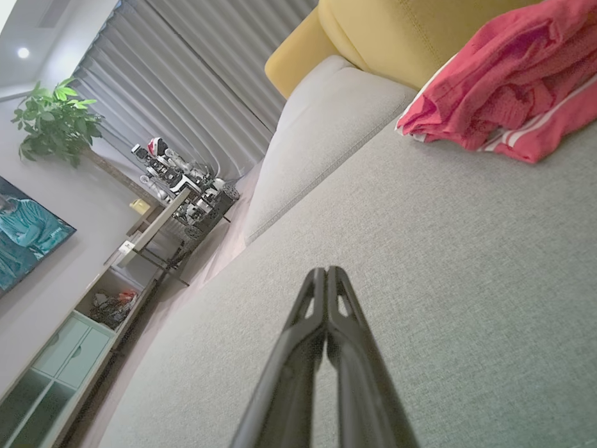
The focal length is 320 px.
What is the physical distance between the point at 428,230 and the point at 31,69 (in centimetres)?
497.2

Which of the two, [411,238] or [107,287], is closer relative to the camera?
[411,238]

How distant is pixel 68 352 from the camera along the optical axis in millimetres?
2062

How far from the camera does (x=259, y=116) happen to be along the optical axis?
13.172 feet

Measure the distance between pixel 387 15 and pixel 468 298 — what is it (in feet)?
1.952

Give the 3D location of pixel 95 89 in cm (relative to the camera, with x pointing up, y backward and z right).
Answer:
(157.8, -396.9, -237.9)

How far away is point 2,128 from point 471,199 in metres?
4.277

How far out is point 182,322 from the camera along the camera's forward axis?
56.4 centimetres

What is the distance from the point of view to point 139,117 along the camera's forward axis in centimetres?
411.1

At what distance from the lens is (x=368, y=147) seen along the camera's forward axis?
48.3 cm

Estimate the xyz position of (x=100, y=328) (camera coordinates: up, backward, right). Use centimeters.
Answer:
(-75.5, -230.9, -142.7)

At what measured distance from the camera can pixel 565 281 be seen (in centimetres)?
16.0

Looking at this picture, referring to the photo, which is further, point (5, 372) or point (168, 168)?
point (168, 168)

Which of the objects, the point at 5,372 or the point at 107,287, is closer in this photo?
the point at 5,372

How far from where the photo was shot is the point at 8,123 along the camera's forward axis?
3273mm

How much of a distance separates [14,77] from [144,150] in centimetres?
191.5

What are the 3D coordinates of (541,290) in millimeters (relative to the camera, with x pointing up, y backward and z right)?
(-38, -166, 138)

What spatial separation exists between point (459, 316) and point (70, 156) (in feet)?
13.779

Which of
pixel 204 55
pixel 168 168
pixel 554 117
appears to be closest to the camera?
pixel 554 117

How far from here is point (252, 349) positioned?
1.067 ft

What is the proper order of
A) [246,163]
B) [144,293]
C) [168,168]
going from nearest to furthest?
[144,293] → [168,168] → [246,163]

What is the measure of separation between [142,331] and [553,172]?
2851 millimetres

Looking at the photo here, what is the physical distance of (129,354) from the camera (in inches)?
91.63
